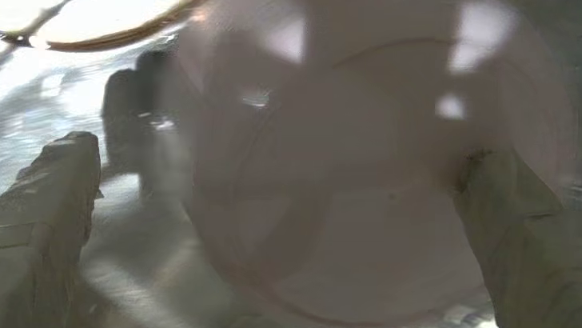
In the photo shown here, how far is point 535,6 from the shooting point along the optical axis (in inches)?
6.92

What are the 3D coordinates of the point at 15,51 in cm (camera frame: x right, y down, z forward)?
(-8.7, -3.6, 15.6)

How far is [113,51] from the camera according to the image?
0.16 meters

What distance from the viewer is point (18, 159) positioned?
0.17 metres

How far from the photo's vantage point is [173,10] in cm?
15.9

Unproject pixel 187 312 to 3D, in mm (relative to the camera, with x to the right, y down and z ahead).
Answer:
(-42, 60, 201)

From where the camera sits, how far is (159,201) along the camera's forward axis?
0.18m

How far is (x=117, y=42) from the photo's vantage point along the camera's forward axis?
0.16 m

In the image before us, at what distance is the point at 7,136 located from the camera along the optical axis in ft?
0.53

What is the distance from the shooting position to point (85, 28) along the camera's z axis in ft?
0.55

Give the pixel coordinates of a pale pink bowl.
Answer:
[358, 143]
